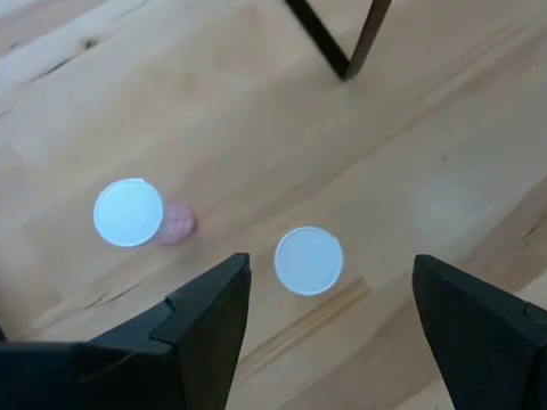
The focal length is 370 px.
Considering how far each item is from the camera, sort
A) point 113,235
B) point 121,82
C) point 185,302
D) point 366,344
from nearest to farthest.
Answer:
point 185,302 < point 113,235 < point 366,344 < point 121,82

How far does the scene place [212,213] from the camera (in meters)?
0.208

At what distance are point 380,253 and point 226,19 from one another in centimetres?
16.2

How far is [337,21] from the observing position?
0.217 meters

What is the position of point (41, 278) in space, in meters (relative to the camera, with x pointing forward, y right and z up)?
(0.208, -0.124, -0.040)

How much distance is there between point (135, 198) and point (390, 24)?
0.176m

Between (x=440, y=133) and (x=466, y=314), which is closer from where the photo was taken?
(x=466, y=314)

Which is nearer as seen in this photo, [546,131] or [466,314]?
[466,314]

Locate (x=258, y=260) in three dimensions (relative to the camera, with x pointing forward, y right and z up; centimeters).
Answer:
(20.5, -0.8, -3.1)

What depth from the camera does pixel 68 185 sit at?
0.699ft

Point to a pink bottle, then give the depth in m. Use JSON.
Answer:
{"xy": [133, 214], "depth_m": 0.147}

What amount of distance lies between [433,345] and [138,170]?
0.580 ft

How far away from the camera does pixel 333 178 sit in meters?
0.208

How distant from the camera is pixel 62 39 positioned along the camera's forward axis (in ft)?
0.728

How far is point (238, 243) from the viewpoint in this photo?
0.206 metres

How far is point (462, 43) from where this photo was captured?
0.213 m

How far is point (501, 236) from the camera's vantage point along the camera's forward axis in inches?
7.88

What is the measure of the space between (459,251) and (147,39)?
217mm
